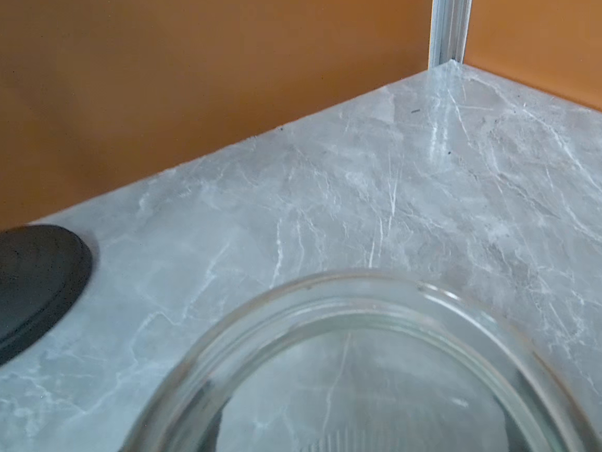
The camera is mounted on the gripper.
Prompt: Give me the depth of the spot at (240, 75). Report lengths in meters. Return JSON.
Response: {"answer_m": 0.395}

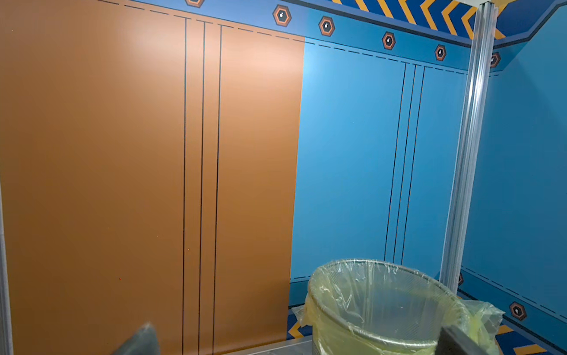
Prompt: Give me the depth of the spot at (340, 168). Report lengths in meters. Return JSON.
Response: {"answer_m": 0.803}

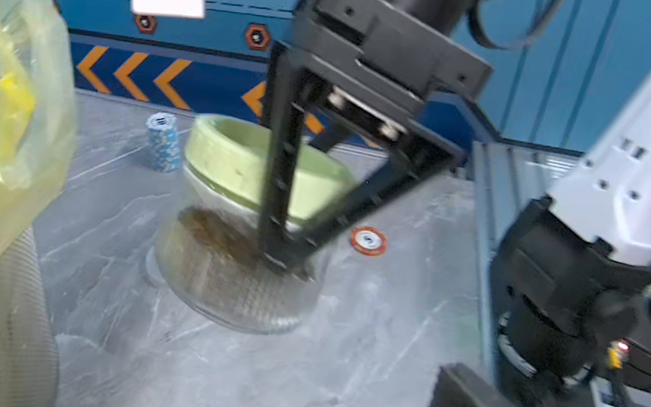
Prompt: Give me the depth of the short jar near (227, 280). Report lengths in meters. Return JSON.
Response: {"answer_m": 0.223}

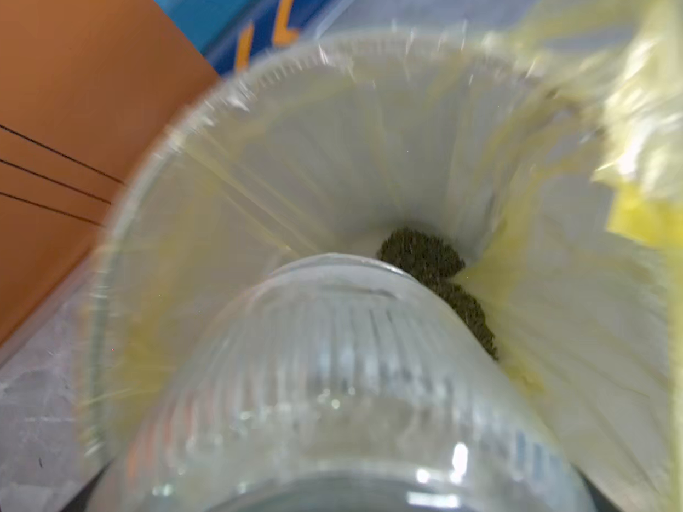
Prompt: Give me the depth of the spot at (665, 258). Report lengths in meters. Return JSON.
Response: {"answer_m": 0.120}

